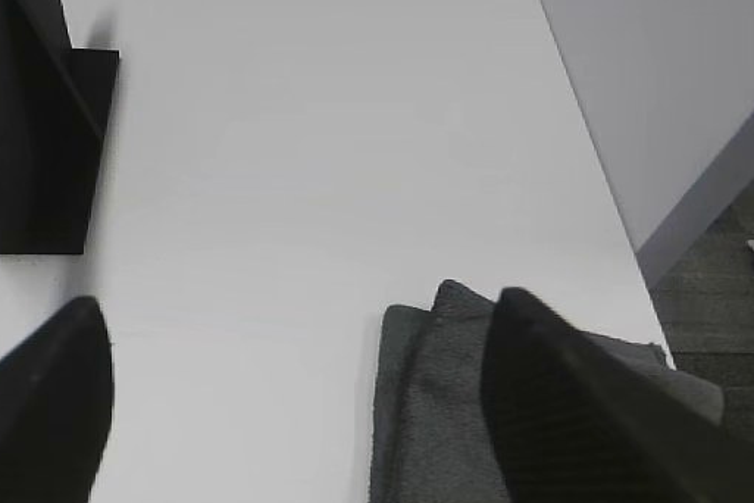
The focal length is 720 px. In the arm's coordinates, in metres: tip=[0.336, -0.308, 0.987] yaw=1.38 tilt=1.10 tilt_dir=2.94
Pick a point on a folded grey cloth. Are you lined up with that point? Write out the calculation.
Folded grey cloth: at (440, 466)
Going straight down, the gripper lands: below the picture
Gap right in the picture: about 0.070 m
Gap up in the picture: about 0.049 m
Picture right, in the arm's axes = (cos(yaw), sin(yaw)) = (cos(1.38), sin(1.38)) = (0.190, 0.982)
Picture up, in the arm's axes = (-sin(yaw), cos(yaw)) = (-0.982, 0.190)
Move = gap right * picture right + gap up * picture up = 0.070 * (0.190, 0.982) + 0.049 * (-0.982, 0.190) = (-0.035, 0.078) m
Target = tip + move = (0.336, -0.308) + (-0.035, 0.078) = (0.301, -0.230) m
Distance to move = sqrt((-0.035)^2 + 0.078^2) = 0.085 m
Lined up (within 0.02 m)? 0.085 >= 0.02, so no
